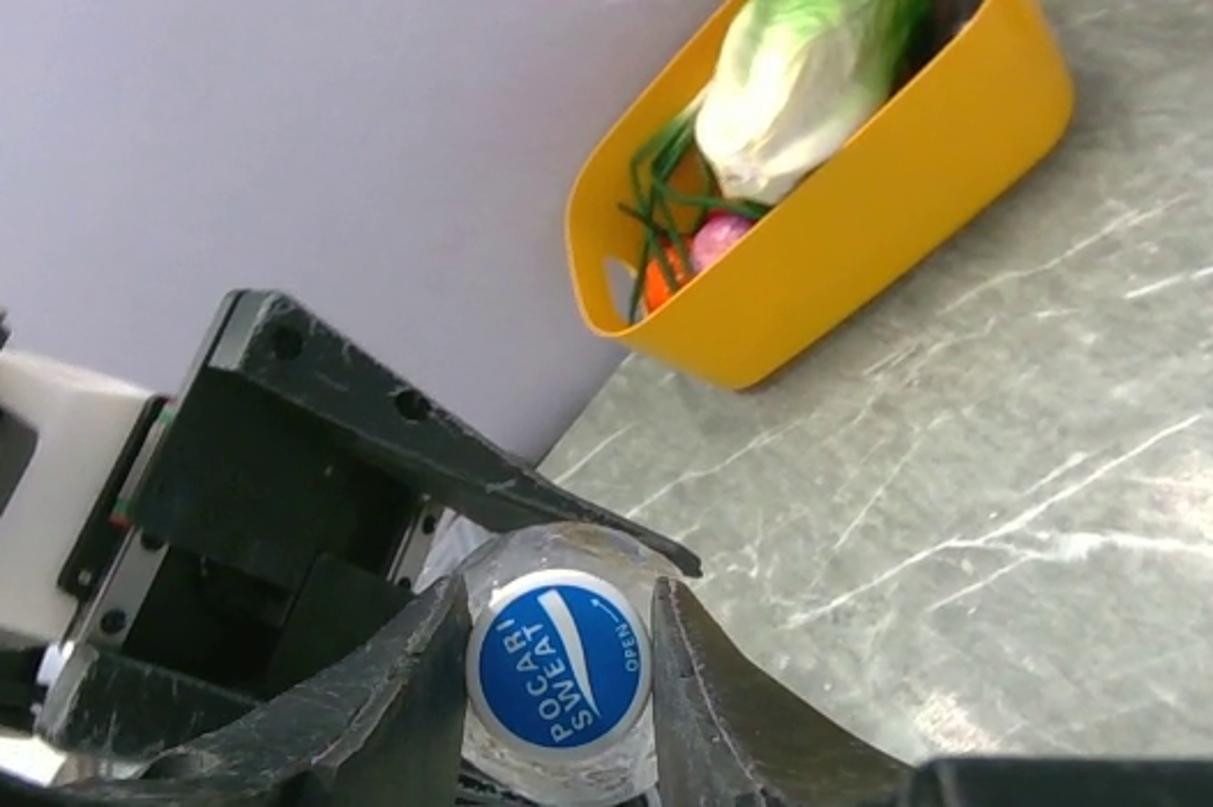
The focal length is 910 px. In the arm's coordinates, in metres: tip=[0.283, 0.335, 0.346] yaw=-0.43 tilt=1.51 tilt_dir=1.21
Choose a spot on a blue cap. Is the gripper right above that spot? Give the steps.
Blue cap: at (561, 649)
Spot straight below the gripper: (558, 600)
Gap right in the picture ~ 0.004 m
Gap up in the picture ~ -0.011 m
Picture right, in the arm's axes = (cos(yaw), sin(yaw)) = (cos(-0.43), sin(-0.43)) = (0.909, -0.417)
Picture up, in the arm's axes = (-sin(yaw), cos(yaw)) = (0.417, 0.909)
Move = gap right * picture right + gap up * picture up = 0.004 * (0.909, -0.417) + (-0.011) * (0.417, 0.909) = (-0.001, -0.012) m
New position = tip + move = (0.283, 0.335) + (-0.001, -0.012) = (0.282, 0.323) m
Distance to move = sqrt((-0.001)**2 + (-0.012)**2) = 0.012 m
Lined up (within 0.02 m)? 0.012 < 0.02, so yes
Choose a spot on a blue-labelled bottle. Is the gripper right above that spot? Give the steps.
Blue-labelled bottle: at (556, 591)
Spot straight below the gripper: (558, 600)
Gap right in the picture ~ 0.007 m
Gap up in the picture ~ -0.003 m
Picture right, in the arm's axes = (cos(yaw), sin(yaw)) = (cos(-0.43), sin(-0.43)) = (0.909, -0.417)
Picture up, in the arm's axes = (-sin(yaw), cos(yaw)) = (0.417, 0.909)
Move = gap right * picture right + gap up * picture up = 0.007 * (0.909, -0.417) + (-0.003) * (0.417, 0.909) = (0.005, -0.006) m
New position = tip + move = (0.283, 0.335) + (0.005, -0.006) = (0.288, 0.329) m
Distance to move = sqrt(0.005**2 + (-0.006)**2) = 0.008 m
Lined up (within 0.02 m)? 0.008 < 0.02, so yes
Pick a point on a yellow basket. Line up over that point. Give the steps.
Yellow basket: at (976, 118)
Spot straight below the gripper: (558, 600)
Gap right in the picture ~ 0.031 m
Gap up in the picture ~ 0.356 m
Picture right, in the arm's axes = (cos(yaw), sin(yaw)) = (cos(-0.43), sin(-0.43)) = (0.909, -0.417)
Picture up, in the arm's axes = (-sin(yaw), cos(yaw)) = (0.417, 0.909)
Move = gap right * picture right + gap up * picture up = 0.031 * (0.909, -0.417) + 0.356 * (0.417, 0.909) = (0.177, 0.311) m
New position = tip + move = (0.283, 0.335) + (0.177, 0.311) = (0.460, 0.646) m
Distance to move = sqrt(0.177**2 + 0.311**2) = 0.358 m
Lined up to begin with (within 0.02 m)? 0.358 >= 0.02, so no
